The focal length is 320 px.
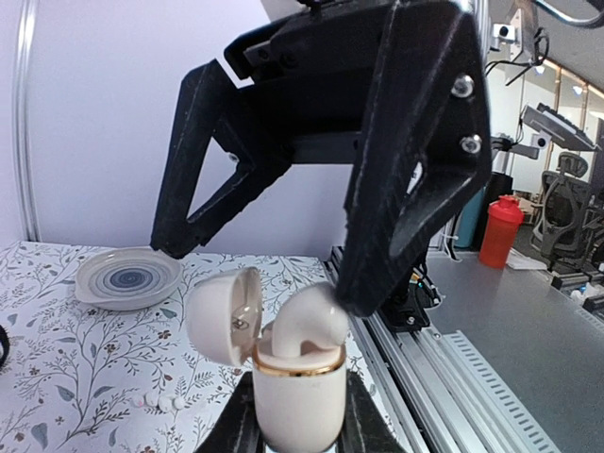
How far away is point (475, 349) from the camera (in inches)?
15.48

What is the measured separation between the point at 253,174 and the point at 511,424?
0.377 metres

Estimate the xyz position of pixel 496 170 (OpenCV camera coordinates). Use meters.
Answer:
(0.549, -0.144, 0.771)

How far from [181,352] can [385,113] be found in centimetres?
37.7

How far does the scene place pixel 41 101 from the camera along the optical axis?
517 mm

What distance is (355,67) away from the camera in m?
0.103

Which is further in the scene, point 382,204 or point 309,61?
point 309,61

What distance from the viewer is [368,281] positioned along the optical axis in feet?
0.214

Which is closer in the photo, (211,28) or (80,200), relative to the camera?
(211,28)

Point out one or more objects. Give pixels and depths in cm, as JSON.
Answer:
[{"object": "cream-white charging case", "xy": [297, 396], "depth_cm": 5.9}]

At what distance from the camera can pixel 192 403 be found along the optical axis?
283mm

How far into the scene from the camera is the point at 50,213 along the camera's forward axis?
599 millimetres

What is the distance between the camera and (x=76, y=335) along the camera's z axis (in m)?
0.338

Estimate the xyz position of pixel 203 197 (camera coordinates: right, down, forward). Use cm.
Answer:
(-19.7, -5.1, 64.2)

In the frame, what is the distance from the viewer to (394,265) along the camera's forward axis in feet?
0.235

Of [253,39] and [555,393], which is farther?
[555,393]

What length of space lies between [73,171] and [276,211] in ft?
1.531

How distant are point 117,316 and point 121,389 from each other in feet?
0.465
